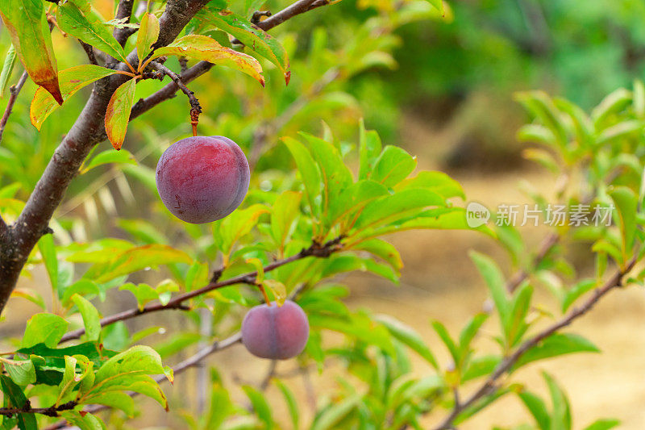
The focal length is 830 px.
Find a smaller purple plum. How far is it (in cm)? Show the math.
Pixel: (276, 331)
Endpoints: (242, 335), (308, 327)
Size in pixels = √((308 - 242)² + (335 - 327)²) = 66 px
True size ≈ 4.2 cm
Distance from the camera = focal length · true size / size in pixels = 830 · 4.2 / 66 = 52.8 cm
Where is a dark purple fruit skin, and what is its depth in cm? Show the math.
Pixel: (202, 178)
Endpoints: (159, 193), (247, 163)
Size in pixels = √((247 - 159)² + (193 - 163)²) = 93 px
True size ≈ 4.7 cm
Distance from the camera = focal length · true size / size in pixels = 830 · 4.7 / 93 = 41.9 cm
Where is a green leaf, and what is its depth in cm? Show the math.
Pixel: (213, 54)
Endpoints: (160, 48), (261, 68)
Size in pixels = √((261 - 160)² + (68 - 48)²) = 103 px
True size ≈ 4.8 cm
Distance from the camera = focal length · true size / size in pixels = 830 · 4.8 / 103 = 38.7 cm
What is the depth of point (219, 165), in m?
0.417
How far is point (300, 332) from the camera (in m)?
0.530
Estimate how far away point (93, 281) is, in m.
0.532
